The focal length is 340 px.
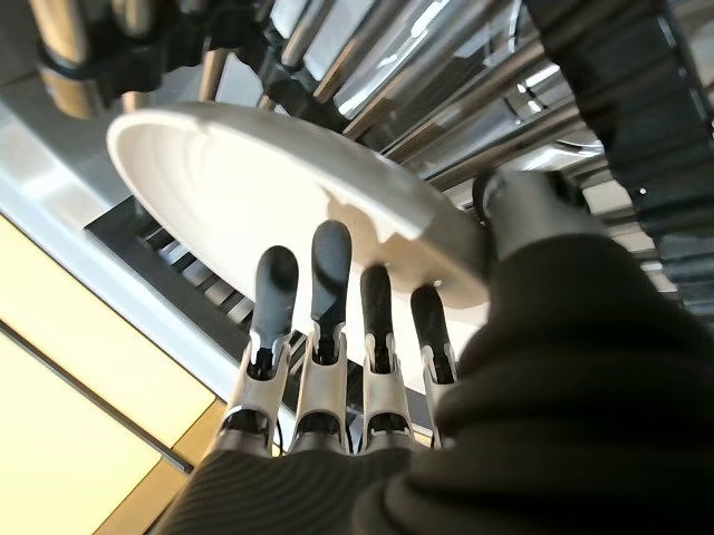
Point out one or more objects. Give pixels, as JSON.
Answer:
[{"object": "plate", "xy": [256, 180]}]

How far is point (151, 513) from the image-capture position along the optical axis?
295 millimetres
